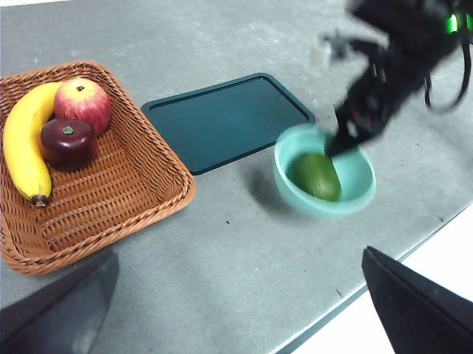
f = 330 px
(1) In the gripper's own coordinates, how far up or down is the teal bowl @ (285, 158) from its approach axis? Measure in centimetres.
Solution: The up/down move of the end effector in its own frame that lines it up with the teal bowl @ (285, 158) is 5.7 centimetres down.
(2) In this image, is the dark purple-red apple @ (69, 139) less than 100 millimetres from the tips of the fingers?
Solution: No.
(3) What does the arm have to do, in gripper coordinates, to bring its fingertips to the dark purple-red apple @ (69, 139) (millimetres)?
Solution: It's 199 millimetres left, 24 millimetres down and 272 millimetres forward in the gripper's frame.
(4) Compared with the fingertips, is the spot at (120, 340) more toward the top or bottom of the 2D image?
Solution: The spot at (120, 340) is nearer the bottom of the 2D image than the fingertips.
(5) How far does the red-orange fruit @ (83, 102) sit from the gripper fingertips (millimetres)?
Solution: Something like 377 millimetres.
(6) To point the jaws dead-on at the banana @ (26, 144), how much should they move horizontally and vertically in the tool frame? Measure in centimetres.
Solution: To center the banana @ (26, 144) on the tool axis, the gripper moves 25.2 centimetres left and 3.0 centimetres down.
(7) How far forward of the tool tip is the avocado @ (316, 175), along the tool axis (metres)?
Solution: That'd be 0.280 metres.
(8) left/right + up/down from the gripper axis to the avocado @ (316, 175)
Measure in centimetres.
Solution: The in-plane displacement from the gripper axis to the avocado @ (316, 175) amounts to 9.0 centimetres right and 7.0 centimetres down.
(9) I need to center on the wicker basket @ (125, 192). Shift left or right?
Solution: Looks like left.
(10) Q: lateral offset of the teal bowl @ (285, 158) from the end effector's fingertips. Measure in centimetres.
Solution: About 5.5 centimetres right.
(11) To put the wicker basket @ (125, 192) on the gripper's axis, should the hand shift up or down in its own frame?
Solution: In the tool frame, the vertical direction toward the wicker basket @ (125, 192) is down.
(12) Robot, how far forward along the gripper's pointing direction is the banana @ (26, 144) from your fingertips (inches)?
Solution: About 10.9 inches, forward only.
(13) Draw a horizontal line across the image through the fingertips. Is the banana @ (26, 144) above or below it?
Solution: The banana @ (26, 144) appears above the fingertips in the image.
